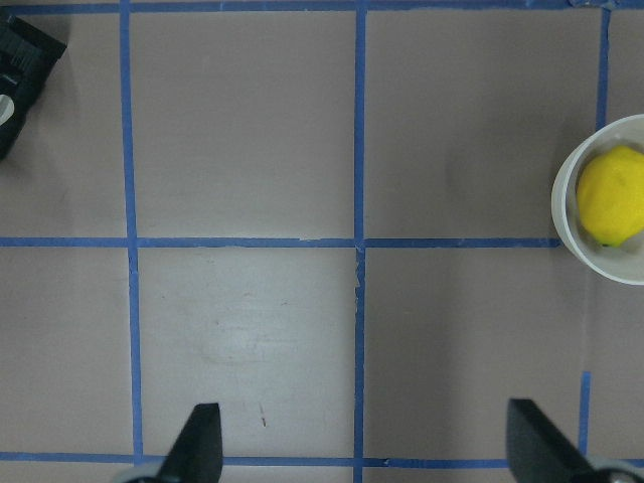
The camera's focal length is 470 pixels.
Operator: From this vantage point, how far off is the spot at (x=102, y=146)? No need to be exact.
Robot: Approximately 0.48 metres.
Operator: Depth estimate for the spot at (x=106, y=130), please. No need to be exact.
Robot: 0.48 metres from the camera.
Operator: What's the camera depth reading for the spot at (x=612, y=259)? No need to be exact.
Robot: It's about 0.46 metres away.
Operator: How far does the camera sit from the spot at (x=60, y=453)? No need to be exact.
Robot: 0.51 metres or so.
